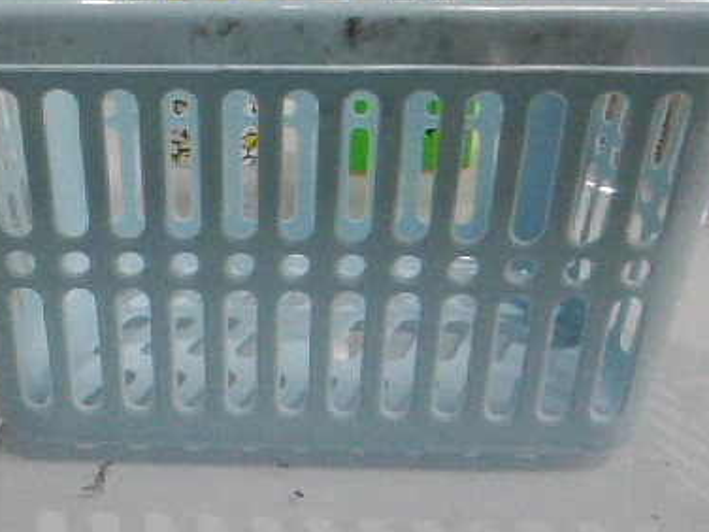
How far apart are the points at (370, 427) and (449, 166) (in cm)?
10.8
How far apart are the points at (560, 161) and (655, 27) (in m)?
0.05
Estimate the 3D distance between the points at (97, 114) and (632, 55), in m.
0.16
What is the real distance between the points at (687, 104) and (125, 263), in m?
0.19
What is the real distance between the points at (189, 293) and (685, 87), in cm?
17.2
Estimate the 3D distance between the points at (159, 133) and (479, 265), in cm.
11.6
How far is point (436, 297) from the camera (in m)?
0.32
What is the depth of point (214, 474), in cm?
35.8
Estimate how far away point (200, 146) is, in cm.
29.9
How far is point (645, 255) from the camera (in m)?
0.31
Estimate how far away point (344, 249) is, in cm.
31.4
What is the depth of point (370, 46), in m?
0.26
